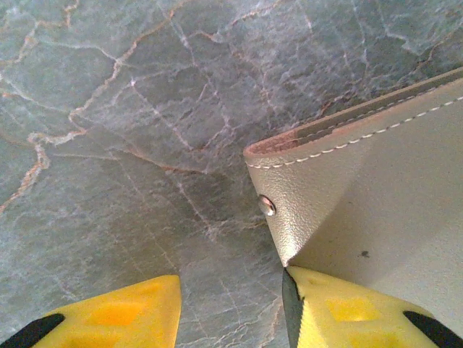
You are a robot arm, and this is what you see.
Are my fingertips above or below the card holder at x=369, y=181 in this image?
below
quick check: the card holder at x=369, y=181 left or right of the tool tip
right
